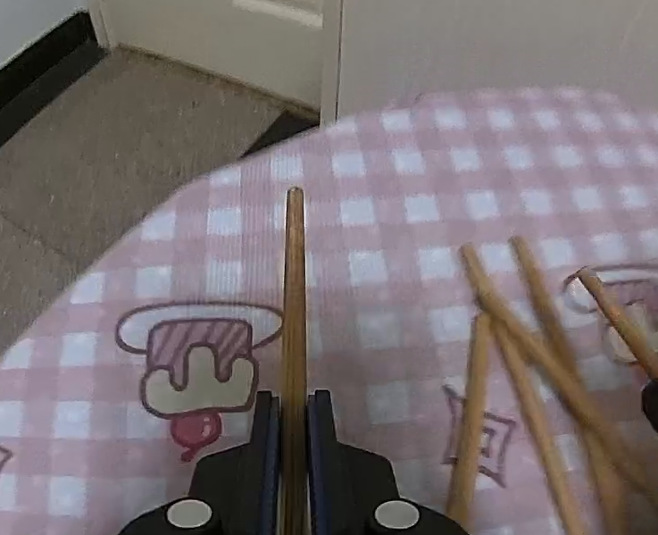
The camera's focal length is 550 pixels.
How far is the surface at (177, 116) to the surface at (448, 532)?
1314 mm.

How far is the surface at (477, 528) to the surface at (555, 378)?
54 mm.

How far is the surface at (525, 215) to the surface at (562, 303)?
39 mm.

